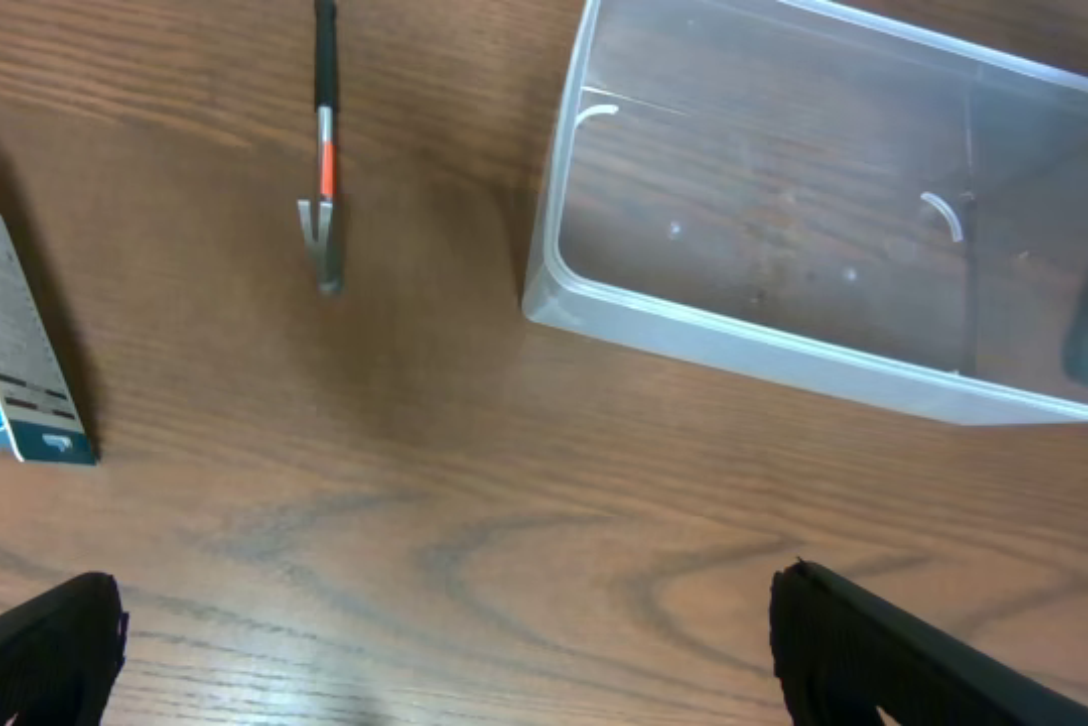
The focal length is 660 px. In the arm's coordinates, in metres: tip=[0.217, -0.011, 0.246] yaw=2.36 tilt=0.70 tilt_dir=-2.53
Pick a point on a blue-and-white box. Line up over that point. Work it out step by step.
Blue-and-white box: pixel (9, 410)
Going straight down, the gripper lands at: (377, 538)
Error right in the image ≈ -0.154 m
Error up in the image ≈ 0.051 m
Image right, in the arm's axes = (cos(yaw), sin(yaw)) = (cos(2.36), sin(2.36)) = (-0.710, 0.704)
Image up, in the arm's axes = (-sin(yaw), cos(yaw)) = (-0.704, -0.710)
Move = error right × image right + error up × image up = -0.154 × (-0.710, 0.704) + 0.051 × (-0.704, -0.710) = (0.073, -0.145) m
Goal = tip + move = (0.217, -0.011) + (0.073, -0.145) = (0.290, -0.156) m
Length of the move = √(0.073² + (-0.145)²) = 0.162 m
Lined up to begin with (within 0.02 m)? 0.162 ≥ 0.02, so no
